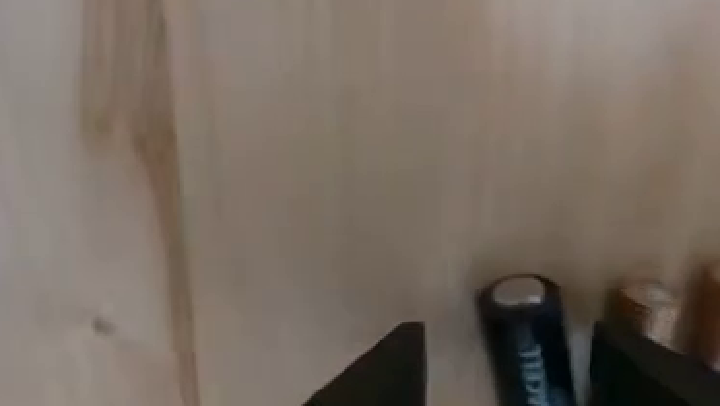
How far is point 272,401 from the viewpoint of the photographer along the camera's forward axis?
0.118 metres

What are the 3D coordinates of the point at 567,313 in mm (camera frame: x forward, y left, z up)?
(109, -38, -20)

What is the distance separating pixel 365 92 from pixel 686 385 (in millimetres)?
61

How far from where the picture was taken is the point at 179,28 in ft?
0.315

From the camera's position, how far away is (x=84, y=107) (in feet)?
0.332

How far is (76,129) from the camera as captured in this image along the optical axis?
0.102 metres

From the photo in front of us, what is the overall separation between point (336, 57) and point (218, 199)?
0.098ft

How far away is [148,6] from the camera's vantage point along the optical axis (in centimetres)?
9.5

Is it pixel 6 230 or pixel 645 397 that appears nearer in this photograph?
pixel 645 397

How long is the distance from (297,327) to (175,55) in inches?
1.91

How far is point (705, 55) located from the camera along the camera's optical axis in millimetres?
92

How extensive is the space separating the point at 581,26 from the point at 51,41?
0.253 ft

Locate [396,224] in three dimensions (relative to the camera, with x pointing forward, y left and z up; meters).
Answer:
(0.105, -0.006, -0.004)

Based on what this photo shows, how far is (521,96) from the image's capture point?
0.096 meters

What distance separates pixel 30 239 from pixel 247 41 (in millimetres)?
49

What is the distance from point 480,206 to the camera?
0.103m

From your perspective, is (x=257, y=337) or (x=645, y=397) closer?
(x=645, y=397)

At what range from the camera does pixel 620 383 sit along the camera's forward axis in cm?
8.5

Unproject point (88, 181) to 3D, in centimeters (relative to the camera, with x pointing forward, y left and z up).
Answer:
(10.5, 4.2, 0.3)
